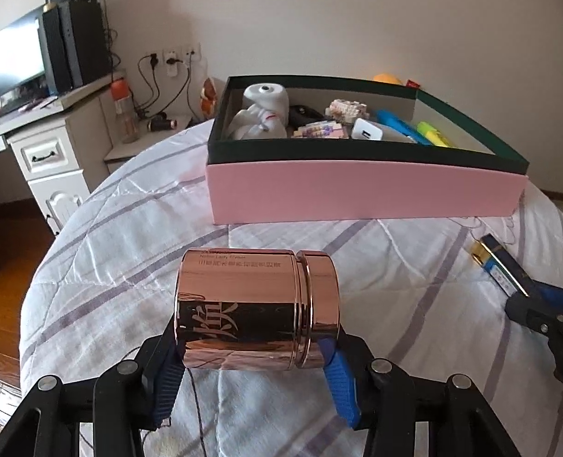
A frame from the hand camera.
[INFO] shallower of the point at column 105, row 364 and the striped white quilt @ column 110, row 258: The point at column 105, row 364
[INFO] nearer item, the white figurine @ column 258, row 118 vs the point at column 35, row 262: The white figurine @ column 258, row 118
[INFO] closest to lens, the shiny jar @ column 258, row 311 or the point at column 460, row 309: The shiny jar @ column 258, row 311
[INFO] the point at column 473, row 314 depth: 13.0cm
[INFO] direct distance the white figurine @ column 258, row 118–the shiny jar @ column 258, row 311: 17.0cm
